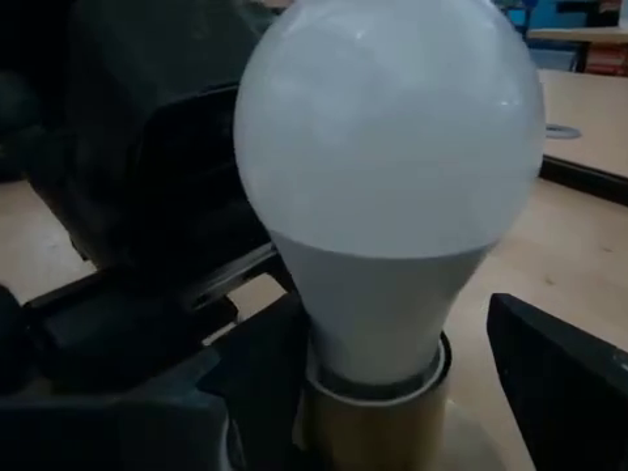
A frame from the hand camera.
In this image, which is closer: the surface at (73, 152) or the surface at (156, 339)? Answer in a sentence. The surface at (156, 339) is closer to the camera.
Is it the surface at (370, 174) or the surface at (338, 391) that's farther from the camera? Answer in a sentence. I think the surface at (338, 391).
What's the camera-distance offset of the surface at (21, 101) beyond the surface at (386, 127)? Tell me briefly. About 10.0 centimetres.
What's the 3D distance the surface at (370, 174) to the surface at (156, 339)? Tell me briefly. Straight line: 8.3 centimetres.
